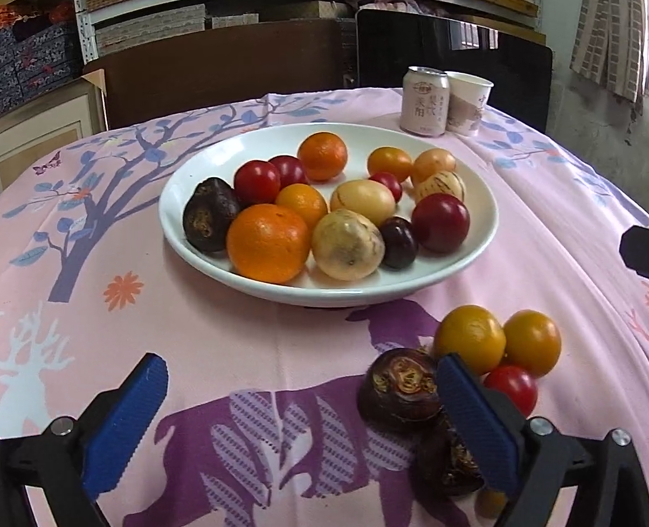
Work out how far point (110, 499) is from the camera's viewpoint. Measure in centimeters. 10.0
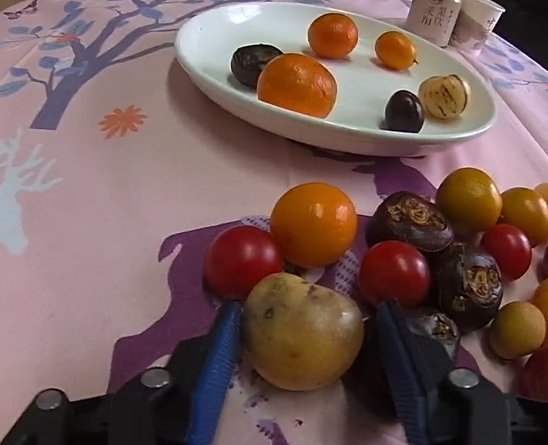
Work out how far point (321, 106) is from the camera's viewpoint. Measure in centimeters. 20.1
